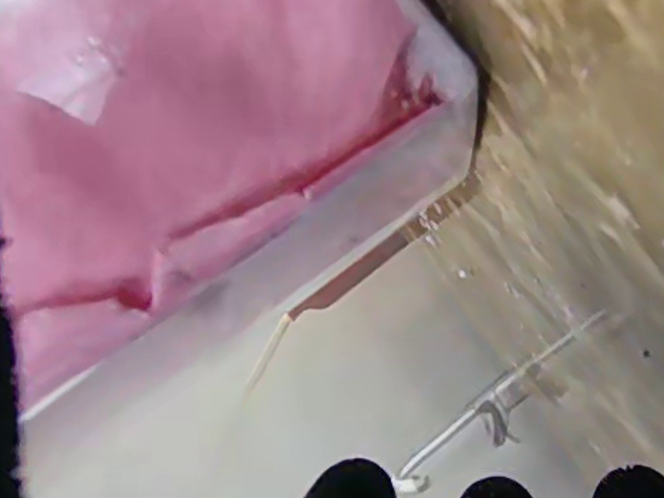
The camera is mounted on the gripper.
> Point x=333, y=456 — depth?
23.0 inches
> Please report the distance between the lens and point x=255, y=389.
22.9 inches
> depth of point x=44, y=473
22.6 inches
